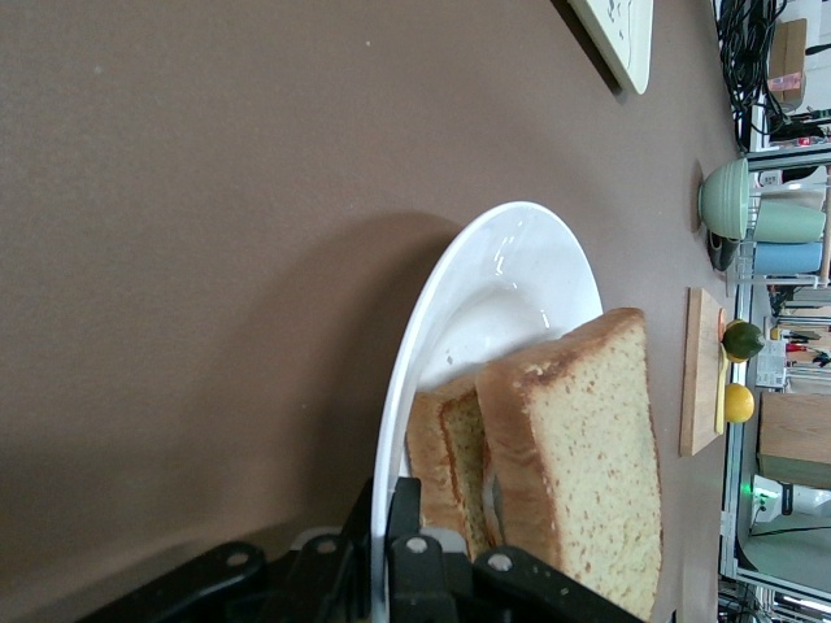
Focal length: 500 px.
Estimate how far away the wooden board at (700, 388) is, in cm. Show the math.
Actual span ≈ 23.5 cm
Opposite edges: (699, 451), (702, 290)
Span in the image = sqrt((702 - 699)^2 + (451 - 290)^2) = 161 px
Depth = focal length * actual span / span in the image = 500 * 23.5 / 161 = 73.0 cm
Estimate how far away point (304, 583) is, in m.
0.099
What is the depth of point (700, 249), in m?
0.774
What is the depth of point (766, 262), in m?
1.000
